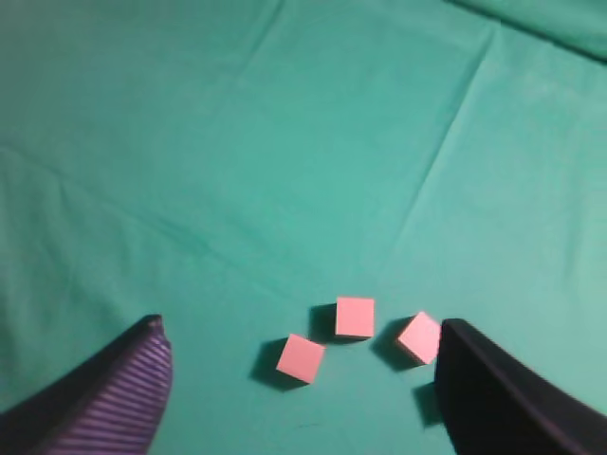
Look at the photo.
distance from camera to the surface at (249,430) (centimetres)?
38.0 centimeters

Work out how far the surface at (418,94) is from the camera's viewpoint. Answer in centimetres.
48.3 centimeters

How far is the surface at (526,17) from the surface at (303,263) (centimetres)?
34.4 centimeters

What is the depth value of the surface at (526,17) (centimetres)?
48.5 centimeters

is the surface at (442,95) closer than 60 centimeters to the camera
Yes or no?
yes

